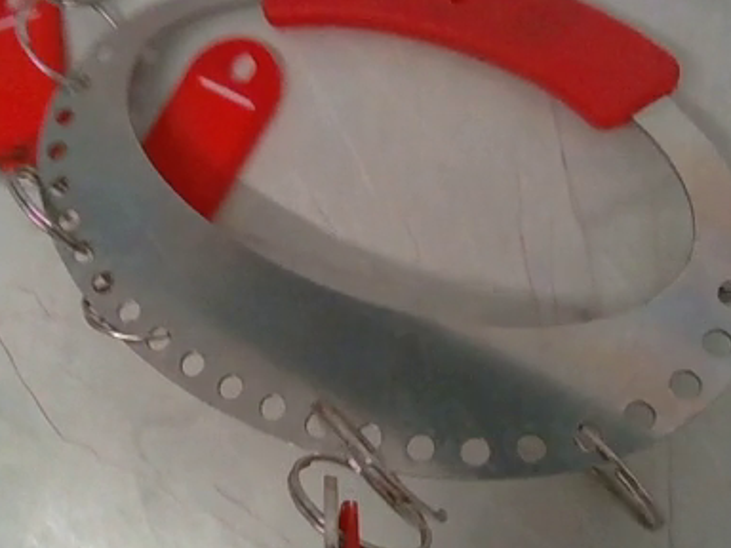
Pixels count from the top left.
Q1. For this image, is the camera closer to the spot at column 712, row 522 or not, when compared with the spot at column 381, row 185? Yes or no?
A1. yes

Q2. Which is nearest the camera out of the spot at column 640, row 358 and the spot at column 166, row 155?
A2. the spot at column 640, row 358

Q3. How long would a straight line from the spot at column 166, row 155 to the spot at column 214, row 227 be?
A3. approx. 24 millimeters

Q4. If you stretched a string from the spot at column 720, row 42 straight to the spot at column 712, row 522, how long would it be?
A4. approx. 83 millimeters

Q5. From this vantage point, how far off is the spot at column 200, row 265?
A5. approx. 136 millimeters

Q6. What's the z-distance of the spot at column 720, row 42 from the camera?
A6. approx. 136 millimeters

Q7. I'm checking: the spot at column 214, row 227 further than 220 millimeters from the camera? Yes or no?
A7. no

